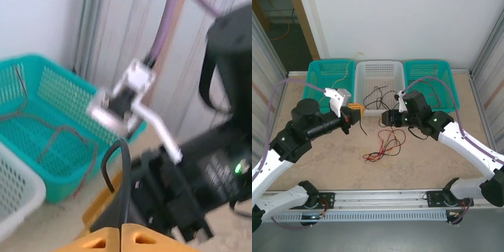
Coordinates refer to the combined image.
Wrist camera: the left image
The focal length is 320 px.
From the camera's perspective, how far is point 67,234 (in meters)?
0.52

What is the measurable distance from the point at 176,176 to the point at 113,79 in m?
0.77

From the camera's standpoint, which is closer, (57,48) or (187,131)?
(187,131)

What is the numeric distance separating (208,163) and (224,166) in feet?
0.03

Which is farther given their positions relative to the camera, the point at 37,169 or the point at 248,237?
the point at 248,237

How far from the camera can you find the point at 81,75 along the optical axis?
3.280ft

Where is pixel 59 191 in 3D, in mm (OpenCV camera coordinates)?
(-108, 107, 512)

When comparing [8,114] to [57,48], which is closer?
[8,114]

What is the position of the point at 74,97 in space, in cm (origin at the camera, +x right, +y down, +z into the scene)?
(-12.0, -6.7, 72.7)

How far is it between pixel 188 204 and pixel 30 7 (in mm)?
744

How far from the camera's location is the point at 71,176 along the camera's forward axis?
48.2cm

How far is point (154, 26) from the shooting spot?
80.6 centimetres

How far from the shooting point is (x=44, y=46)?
0.92 metres

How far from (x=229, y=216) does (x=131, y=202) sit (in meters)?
0.49

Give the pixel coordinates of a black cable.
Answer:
(125, 176)

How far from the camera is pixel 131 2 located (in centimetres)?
81.7

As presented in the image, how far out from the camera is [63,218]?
0.54m

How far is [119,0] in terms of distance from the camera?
83.4 centimetres
